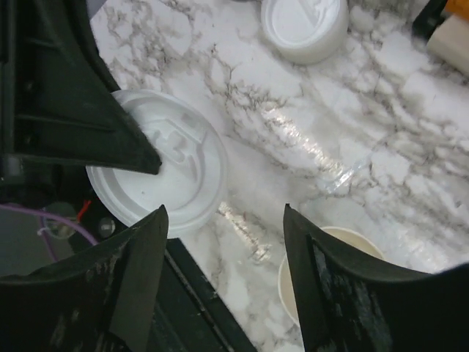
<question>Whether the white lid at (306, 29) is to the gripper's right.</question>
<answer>Yes</answer>
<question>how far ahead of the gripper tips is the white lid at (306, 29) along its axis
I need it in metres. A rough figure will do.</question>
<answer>0.26 m</answer>
